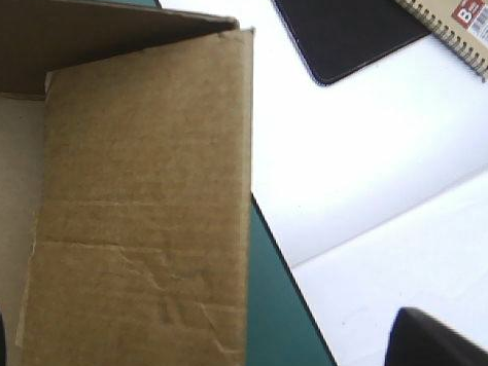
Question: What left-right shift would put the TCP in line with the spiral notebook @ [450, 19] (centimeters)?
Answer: 21.9 right

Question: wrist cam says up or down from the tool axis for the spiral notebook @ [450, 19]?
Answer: up

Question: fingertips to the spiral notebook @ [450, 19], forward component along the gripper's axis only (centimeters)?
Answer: 36.4

